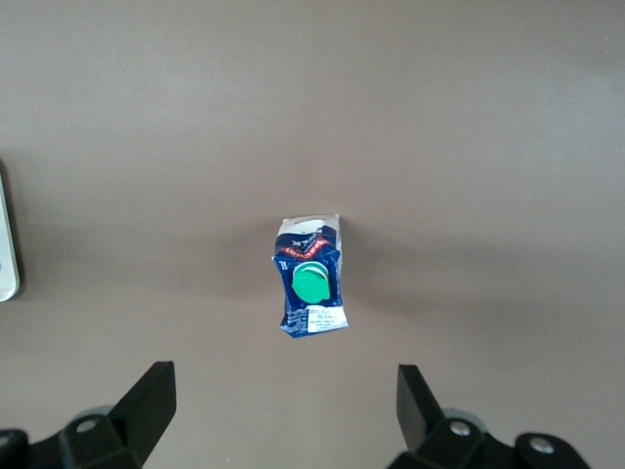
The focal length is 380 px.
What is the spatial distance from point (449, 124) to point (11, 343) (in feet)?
2.335

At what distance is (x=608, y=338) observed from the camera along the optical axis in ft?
1.729

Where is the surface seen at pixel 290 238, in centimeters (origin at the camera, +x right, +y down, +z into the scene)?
(-2.4, 0.3, 37.6)

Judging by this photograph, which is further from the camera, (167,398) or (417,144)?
(417,144)

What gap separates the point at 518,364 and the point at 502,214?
0.225m

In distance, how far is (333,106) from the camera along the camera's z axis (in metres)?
0.475

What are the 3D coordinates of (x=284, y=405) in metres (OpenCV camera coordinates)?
(-0.047, 0.259, 0.577)

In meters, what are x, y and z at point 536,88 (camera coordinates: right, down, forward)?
(0.271, -0.181, 0.458)

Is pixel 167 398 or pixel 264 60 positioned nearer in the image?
pixel 167 398

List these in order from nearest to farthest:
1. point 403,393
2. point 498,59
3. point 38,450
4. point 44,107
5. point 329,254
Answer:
1. point 38,450
2. point 403,393
3. point 329,254
4. point 498,59
5. point 44,107

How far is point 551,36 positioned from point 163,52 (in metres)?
0.471

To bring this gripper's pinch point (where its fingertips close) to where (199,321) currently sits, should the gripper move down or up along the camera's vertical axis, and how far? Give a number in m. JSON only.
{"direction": "down", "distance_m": 0.066}

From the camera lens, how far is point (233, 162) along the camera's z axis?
1.631 ft

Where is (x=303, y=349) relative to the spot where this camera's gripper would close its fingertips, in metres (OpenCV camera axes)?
(-0.006, 0.106, 0.390)

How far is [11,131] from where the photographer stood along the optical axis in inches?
19.74

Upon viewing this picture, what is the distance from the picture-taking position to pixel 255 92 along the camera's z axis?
1.560ft

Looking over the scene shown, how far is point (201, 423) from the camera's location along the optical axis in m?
0.592

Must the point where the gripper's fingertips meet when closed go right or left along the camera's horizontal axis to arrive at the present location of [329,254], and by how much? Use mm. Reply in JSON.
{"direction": "right", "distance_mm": 23}

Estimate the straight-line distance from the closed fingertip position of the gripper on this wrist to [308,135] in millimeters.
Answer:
372

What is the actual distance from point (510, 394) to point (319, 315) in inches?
15.90

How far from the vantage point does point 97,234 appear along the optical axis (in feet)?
1.735

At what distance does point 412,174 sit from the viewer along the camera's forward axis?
0.489 metres

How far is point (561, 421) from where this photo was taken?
0.561 m

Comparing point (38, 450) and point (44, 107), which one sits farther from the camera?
point (44, 107)

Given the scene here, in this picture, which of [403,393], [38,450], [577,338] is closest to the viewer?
[38,450]

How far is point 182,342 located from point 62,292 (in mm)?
191

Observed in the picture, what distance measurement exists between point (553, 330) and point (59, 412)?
76.4cm
